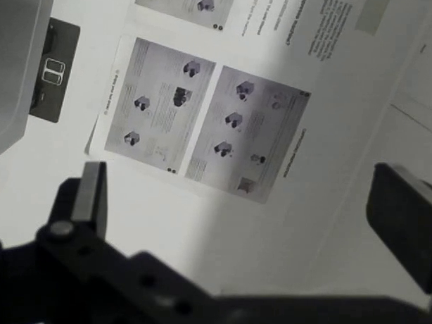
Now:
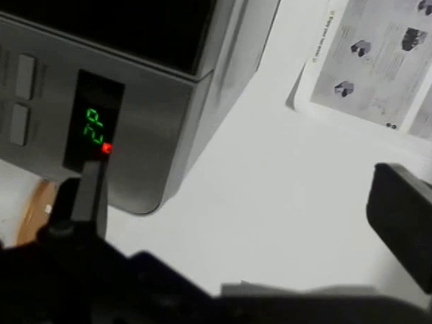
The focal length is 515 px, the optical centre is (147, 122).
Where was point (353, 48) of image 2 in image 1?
[136, 103]
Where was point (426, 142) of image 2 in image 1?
[199, 184]
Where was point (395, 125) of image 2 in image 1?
[174, 170]
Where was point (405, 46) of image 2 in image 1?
[176, 103]
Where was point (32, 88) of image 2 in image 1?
out of view
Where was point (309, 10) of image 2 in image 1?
[95, 69]
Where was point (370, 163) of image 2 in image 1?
[156, 204]
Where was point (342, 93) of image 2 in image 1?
[130, 142]
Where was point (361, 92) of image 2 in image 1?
[146, 141]
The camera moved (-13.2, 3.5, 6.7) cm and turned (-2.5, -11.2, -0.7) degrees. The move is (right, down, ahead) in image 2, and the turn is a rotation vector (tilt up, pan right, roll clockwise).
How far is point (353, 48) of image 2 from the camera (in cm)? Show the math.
Match in image 1: (136, 103)
Lens distortion: small
Without the rotation = (136, 103) rotated by (2.5, 11.2, 0.7) degrees = (238, 80)
Shift in x = 238 - 353 = -115 px
Pixels from centre = 238 - 147 = 91 px
Depth = (focal length × move right - pixels from centre × move ahead) / shift = (515 × (-13.2) - 91 × 6.7) / (-115) = (-6798 - 609.7) / (-115) = -7407.7 / (-115) = 64.4 cm
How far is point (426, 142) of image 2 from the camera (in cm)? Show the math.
Match in image 1: (199, 184)
Lens distortion: small
Without the rotation = (199, 184) rotated by (2.5, 11.2, 0.7) degrees = (303, 165)
Shift in x = 303 - 426 = -123 px
Pixels from centre = 303 - 147 = 156 px
Depth = (focal length × move right - pixels from centre × move ahead) / shift = (515 × (-13.2) - 156 × 6.7) / (-123) = (-6798 - 1045.2) / (-123) = -7843.2 / (-123) = 63.8 cm
